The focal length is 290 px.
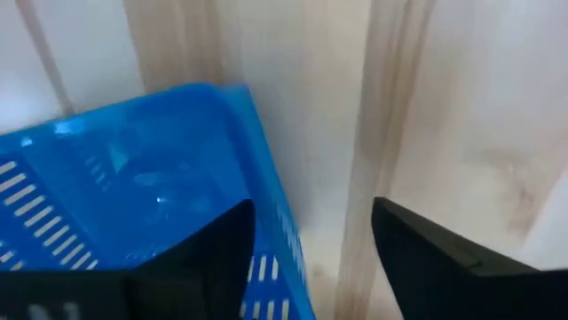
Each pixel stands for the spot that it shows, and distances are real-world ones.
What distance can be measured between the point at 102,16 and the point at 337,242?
155 mm

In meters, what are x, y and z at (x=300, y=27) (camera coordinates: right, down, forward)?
(0.005, -0.052, 0.111)

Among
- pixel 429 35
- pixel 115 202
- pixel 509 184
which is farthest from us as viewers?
pixel 115 202

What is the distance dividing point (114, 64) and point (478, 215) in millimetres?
186

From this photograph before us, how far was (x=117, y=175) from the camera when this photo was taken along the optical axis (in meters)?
0.15

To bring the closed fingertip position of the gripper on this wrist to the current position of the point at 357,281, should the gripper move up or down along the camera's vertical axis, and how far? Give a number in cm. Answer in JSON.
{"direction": "down", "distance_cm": 5.5}

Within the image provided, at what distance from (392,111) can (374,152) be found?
0.067ft

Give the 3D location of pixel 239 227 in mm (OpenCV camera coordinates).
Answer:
(-14, 19, 82)

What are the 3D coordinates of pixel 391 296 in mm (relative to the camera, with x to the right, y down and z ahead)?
(65, 84, 179)

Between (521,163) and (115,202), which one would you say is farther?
(115,202)

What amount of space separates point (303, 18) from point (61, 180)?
15.3 centimetres

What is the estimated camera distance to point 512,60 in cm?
10.6

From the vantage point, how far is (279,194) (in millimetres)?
139

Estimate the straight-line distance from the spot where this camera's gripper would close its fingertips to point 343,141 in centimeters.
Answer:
3.9

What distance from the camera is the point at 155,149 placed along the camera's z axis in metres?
0.14

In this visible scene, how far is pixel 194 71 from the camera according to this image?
12.4cm

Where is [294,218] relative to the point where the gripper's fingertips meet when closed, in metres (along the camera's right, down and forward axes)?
(-0.007, 0.012, 0.049)

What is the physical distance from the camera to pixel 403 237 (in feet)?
0.27

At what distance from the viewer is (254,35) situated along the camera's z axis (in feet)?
0.37

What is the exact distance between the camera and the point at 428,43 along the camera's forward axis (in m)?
0.11

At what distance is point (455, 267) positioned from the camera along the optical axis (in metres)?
0.06

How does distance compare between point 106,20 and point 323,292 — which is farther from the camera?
point 323,292

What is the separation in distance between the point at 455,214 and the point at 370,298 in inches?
3.09

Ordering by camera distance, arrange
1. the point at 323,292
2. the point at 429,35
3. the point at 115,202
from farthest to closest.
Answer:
the point at 323,292
the point at 115,202
the point at 429,35

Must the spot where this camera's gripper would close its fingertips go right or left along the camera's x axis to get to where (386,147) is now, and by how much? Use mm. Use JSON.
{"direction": "right", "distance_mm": 34}

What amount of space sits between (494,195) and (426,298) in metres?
0.09

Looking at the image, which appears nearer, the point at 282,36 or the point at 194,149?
the point at 282,36
